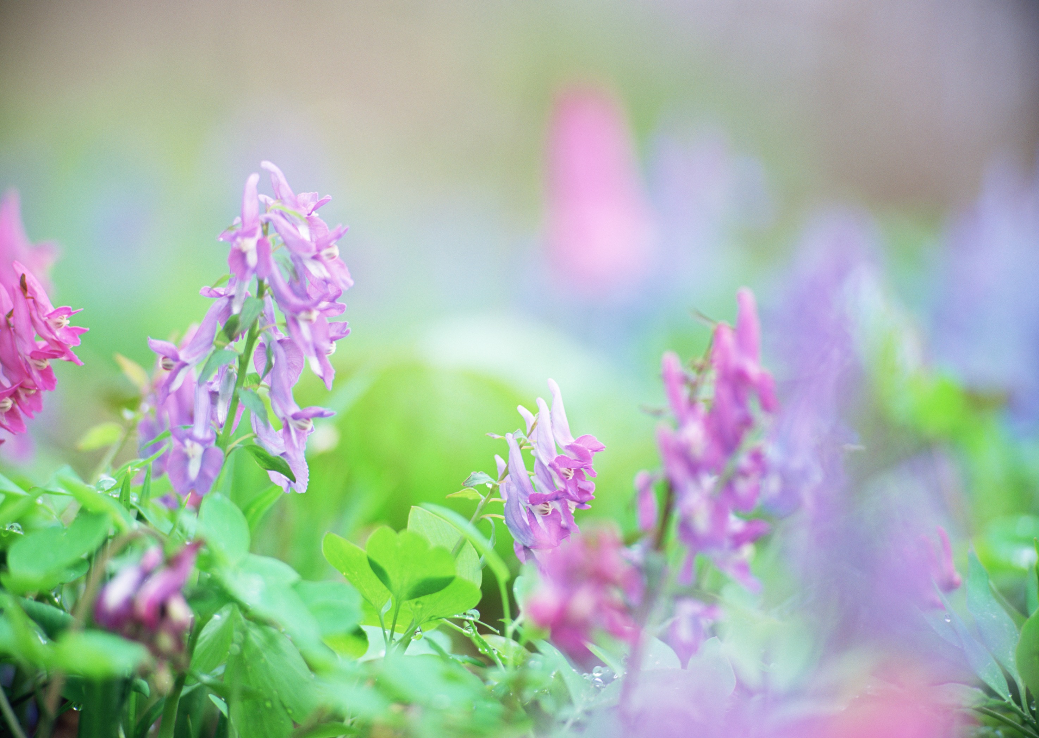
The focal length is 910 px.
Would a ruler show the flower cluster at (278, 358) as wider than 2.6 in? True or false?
false
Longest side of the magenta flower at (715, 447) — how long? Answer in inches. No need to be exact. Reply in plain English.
Around 2 in long.
